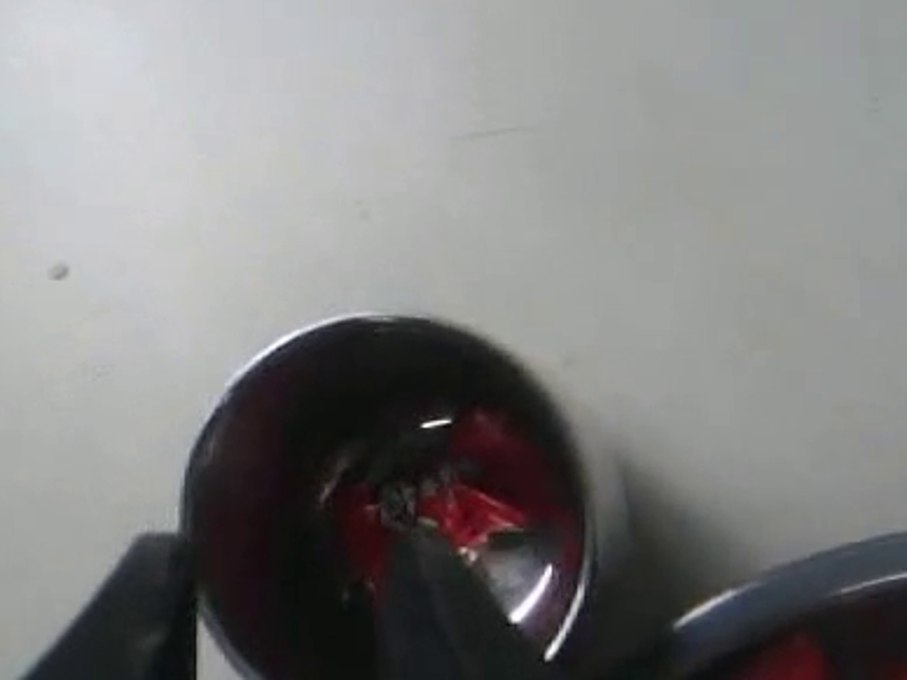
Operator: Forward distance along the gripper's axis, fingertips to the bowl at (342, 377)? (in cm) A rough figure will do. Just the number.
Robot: 9
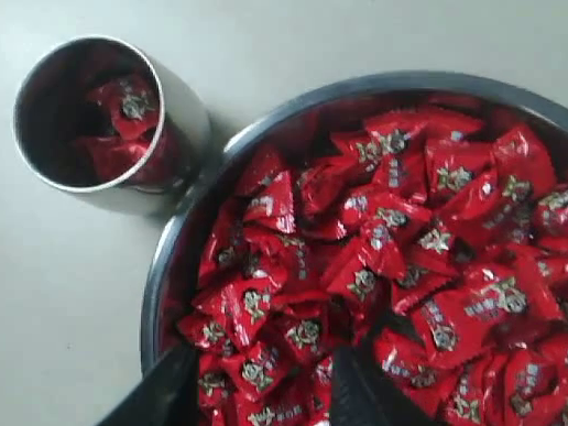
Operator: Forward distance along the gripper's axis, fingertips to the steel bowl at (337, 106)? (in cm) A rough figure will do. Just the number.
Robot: 15
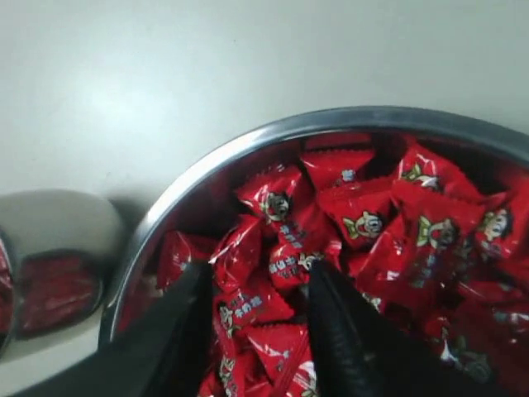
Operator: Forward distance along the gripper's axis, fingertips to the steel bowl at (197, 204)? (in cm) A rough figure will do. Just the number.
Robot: 6
